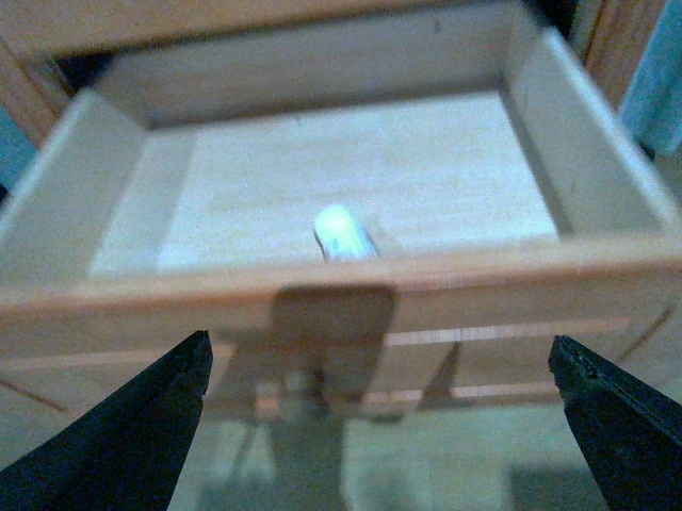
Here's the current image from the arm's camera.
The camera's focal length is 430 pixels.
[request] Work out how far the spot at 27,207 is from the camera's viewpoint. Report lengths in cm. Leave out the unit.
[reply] 26.9
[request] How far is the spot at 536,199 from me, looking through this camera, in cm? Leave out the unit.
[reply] 32.5
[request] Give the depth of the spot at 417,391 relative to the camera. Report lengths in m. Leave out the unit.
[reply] 0.238
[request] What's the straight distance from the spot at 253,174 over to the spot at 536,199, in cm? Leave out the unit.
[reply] 23.8
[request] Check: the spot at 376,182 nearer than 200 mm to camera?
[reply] no
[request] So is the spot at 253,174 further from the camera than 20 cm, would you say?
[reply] yes
